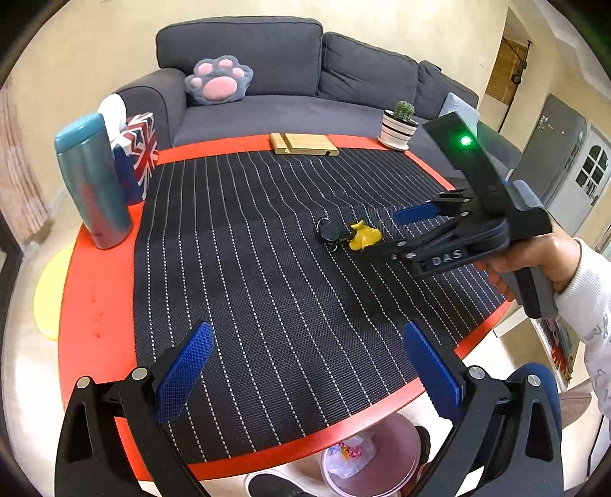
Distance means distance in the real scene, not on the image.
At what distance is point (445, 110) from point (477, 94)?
42.92 inches

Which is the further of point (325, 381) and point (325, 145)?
point (325, 145)

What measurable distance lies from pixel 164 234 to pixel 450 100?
1.69m

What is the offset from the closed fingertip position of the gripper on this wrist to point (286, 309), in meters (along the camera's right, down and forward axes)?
(-0.019, 0.011, 0.082)

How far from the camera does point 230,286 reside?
217mm

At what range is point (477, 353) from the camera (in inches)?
27.48

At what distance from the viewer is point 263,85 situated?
85.7 centimetres

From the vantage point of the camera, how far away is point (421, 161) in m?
0.53

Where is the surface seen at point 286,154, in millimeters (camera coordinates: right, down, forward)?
(-40, -196, 407)

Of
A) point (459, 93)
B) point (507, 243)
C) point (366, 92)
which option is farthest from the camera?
point (459, 93)

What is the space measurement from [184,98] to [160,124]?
346 millimetres

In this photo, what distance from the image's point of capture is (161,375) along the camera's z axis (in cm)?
6.5

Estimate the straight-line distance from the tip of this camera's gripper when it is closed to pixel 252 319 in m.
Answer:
0.09

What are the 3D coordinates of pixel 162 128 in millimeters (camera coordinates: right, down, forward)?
(-391, -353, 472)

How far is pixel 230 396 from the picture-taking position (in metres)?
0.15

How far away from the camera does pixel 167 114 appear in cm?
45.7

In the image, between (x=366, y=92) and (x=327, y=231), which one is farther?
(x=366, y=92)

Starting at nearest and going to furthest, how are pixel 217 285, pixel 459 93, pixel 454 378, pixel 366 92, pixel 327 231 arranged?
pixel 454 378, pixel 217 285, pixel 327 231, pixel 366 92, pixel 459 93

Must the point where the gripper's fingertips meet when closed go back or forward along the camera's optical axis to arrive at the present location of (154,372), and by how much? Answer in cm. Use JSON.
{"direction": "back", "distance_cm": 6.4}

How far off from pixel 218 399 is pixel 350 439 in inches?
20.06

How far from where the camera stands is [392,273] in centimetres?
26.0

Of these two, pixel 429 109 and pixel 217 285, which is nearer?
pixel 217 285

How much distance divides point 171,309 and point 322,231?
18.2 cm

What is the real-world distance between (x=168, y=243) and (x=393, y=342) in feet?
0.84

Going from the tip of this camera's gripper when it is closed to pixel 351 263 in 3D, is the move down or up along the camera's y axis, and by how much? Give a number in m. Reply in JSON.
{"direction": "up", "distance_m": 0.030}

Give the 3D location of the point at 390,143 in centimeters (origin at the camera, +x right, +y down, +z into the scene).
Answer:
(21.1, -29.5, 52.1)

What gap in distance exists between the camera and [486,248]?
127 millimetres
